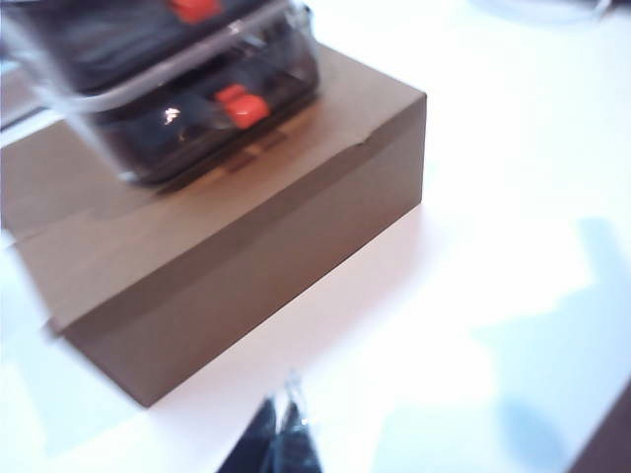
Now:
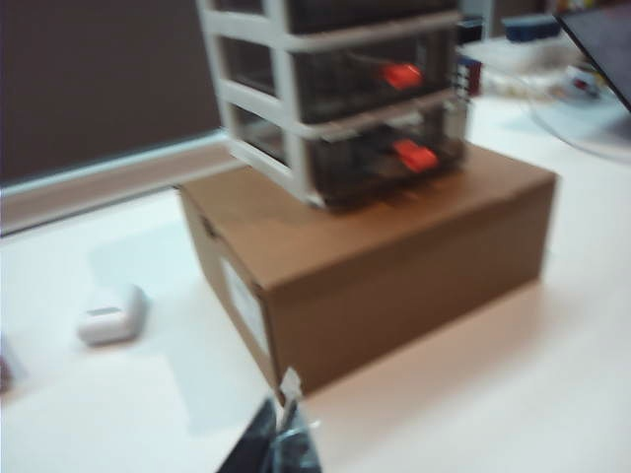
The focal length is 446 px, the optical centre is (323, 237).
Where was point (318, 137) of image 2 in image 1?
[104, 108]
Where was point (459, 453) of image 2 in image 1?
[323, 436]
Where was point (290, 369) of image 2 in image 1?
[136, 383]
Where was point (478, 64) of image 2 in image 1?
out of view
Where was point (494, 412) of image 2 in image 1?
[360, 381]
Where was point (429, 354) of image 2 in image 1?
[301, 319]
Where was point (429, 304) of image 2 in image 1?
[295, 267]
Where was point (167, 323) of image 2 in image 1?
[19, 322]
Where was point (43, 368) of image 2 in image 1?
out of view
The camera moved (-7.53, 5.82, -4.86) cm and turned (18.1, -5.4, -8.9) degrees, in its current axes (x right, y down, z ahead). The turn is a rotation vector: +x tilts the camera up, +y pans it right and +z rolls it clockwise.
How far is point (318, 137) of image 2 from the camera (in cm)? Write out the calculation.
Same point in image 1: (104, 108)
Lens distortion: small
Without the rotation = (104, 108) rotated by (-18.1, 5.4, 8.9) degrees = (173, 228)
Disparity in x = 173 - 318 = -145 px
Pixels from centre = 173 - 323 = -150 px
Depth = (focal length · move right - pixels from centre · move ahead) / disparity = (446 · (-7.53) - (-150) · (-4.86)) / (-145) = (-3358.38 - 729) / (-145) = -4087.38 / (-145) = 28.2 cm
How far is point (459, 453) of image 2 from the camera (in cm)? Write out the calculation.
Same point in image 1: (323, 436)
Lens distortion: small
Without the rotation = (323, 436) rotated by (-18.1, 5.4, 8.9) degrees = (319, 641)
Disparity in y = 641 - 453 = 188 px
Pixels from centre = 641 - 237 = 404 px
Depth = (focal length · move down - pixels from centre · move ahead) / disparity = (446 · 5.82 - 404 · (-4.86)) / 188 = (2595.72 - (-1963.44)) / 188 = 4559.16 / 188 = 24.3 cm
